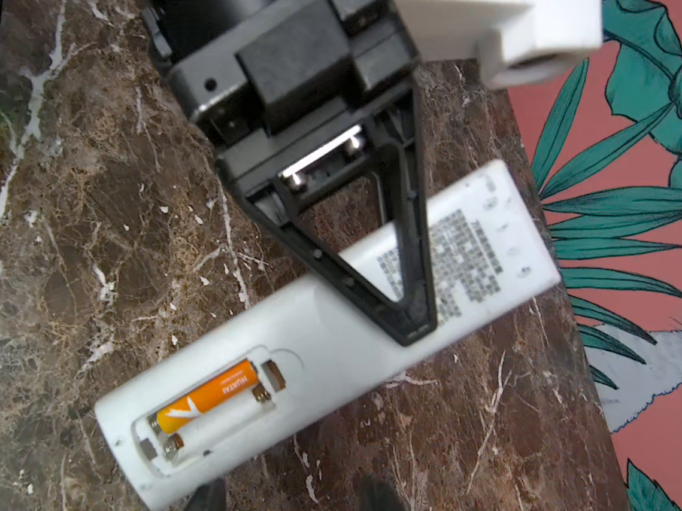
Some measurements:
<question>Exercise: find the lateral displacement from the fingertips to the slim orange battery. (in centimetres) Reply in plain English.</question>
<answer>3.7 centimetres left.</answer>
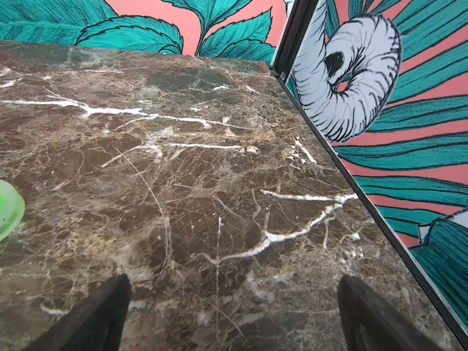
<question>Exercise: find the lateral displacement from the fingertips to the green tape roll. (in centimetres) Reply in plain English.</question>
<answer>15.9 centimetres left.</answer>
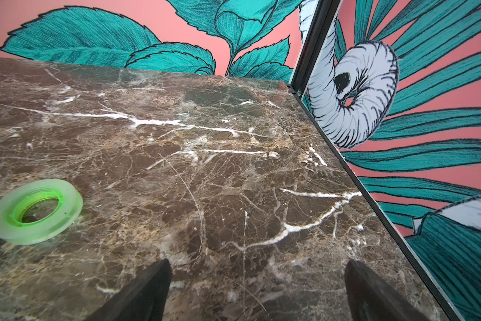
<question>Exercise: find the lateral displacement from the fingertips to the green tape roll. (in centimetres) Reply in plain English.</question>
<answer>17.8 centimetres left.</answer>
